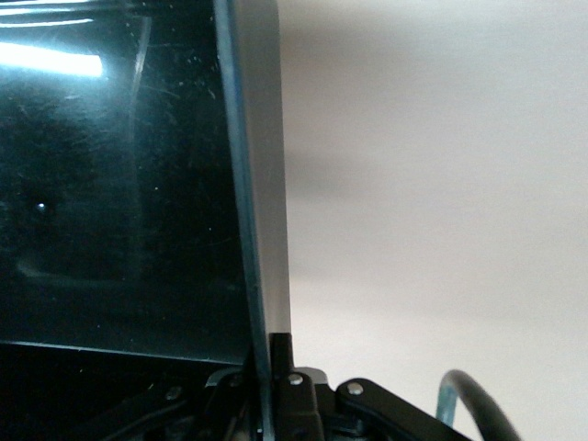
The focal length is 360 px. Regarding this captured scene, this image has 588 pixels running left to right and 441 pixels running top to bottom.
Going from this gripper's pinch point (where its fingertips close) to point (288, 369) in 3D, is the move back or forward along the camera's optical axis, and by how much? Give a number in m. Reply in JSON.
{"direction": "back", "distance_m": 0.039}

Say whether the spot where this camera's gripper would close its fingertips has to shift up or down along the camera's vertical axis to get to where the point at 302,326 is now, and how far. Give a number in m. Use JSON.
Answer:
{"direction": "down", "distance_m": 0.058}

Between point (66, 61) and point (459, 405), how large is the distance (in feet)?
1.621

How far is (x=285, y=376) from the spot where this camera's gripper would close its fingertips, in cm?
4.5

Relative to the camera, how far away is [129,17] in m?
0.164

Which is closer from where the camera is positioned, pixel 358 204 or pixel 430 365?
pixel 358 204

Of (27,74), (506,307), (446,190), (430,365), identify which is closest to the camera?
(27,74)

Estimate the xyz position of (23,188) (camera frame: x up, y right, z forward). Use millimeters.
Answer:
(20, -162, 210)

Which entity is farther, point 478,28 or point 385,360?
point 385,360

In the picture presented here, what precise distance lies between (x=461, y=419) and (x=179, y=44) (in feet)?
1.615

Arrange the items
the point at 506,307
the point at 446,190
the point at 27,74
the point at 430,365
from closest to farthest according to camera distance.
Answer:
the point at 27,74 → the point at 446,190 → the point at 506,307 → the point at 430,365

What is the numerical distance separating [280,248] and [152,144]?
92 millimetres

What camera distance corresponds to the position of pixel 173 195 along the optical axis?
201 millimetres

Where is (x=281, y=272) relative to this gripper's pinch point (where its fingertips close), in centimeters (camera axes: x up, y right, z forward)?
(3.6, 0.4, 0.3)

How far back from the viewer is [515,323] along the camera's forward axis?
1.136 ft

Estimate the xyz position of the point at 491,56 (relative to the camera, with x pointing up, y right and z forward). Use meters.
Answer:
(0.111, 0.130, 0.236)

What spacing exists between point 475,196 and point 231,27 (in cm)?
26.0

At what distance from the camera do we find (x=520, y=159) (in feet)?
0.874

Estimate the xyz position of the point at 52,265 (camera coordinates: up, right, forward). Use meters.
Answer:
(-0.028, -0.157, 0.227)

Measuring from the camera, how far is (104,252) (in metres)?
0.219

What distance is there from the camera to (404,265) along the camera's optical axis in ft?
1.096

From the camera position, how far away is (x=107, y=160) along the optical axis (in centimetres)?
19.5

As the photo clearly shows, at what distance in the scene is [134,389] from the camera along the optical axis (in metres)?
0.220

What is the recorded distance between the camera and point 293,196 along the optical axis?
31.7cm

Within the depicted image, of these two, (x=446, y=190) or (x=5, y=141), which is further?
(x=446, y=190)

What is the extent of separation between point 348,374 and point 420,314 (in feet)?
0.423

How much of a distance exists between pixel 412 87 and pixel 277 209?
166mm
